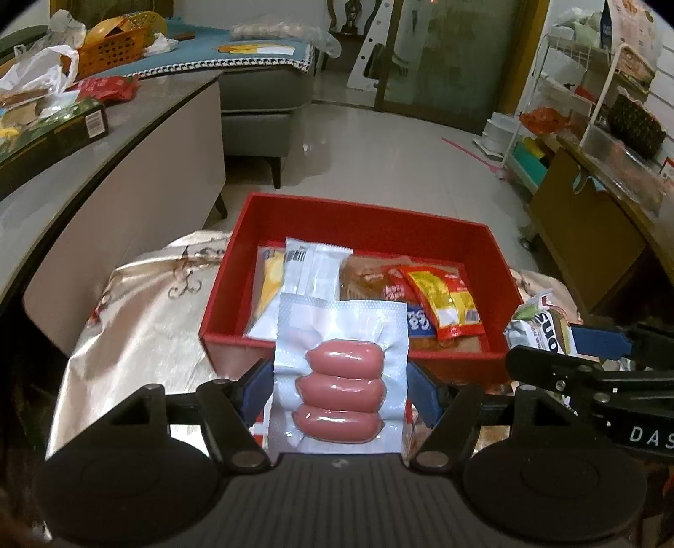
| camera range to the white packet at 314,269 (centimetres) | 28.6 |
| the wafer pack at 541,326 range from camera (centimetres) | 14.5 |
| distance camera to the wooden cabinet at 589,235 (centimetres) | 57.2 |
| the red box at 362,224 vs the shiny floral cloth at 143,302 nearer camera | shiny floral cloth |
| the point at 139,96 z-depth (centimetres) | 38.2 |
| depth of the point at 571,216 (centimetres) | 63.2 |
| range to the point at 447,137 (centimetres) | 144.1 |
